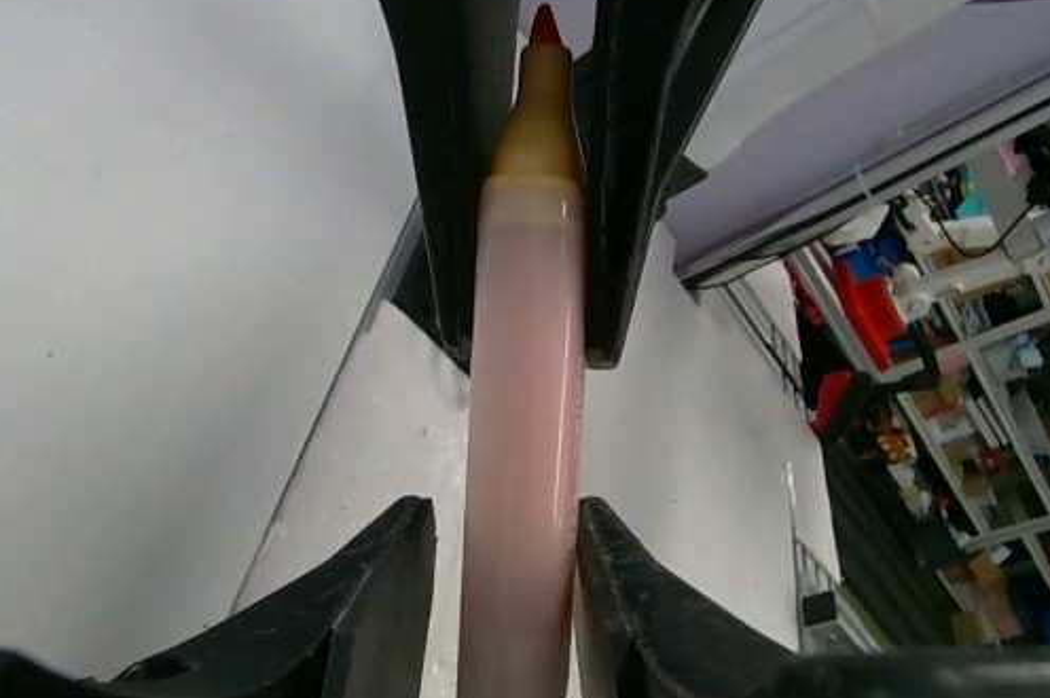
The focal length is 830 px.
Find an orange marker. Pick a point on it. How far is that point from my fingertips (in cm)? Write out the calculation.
Where the fingertips would meet: pixel (498, 510), depth ≈ 14.9 cm
Orange marker: pixel (528, 366), depth ≈ 10.8 cm
Forward = object depth - fingertip depth = 10.8 - 14.9 = -4.1 cm
Right of the fingertips ≈ 0.5 cm
Down from the fingertips ≈ -2.3 cm
Distance = √(forward² + right² + down²) = √((-4.1)² + 0.5² + (-2.3)²) = 4.7 cm
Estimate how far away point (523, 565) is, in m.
0.108
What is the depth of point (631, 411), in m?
0.602
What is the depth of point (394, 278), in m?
0.425
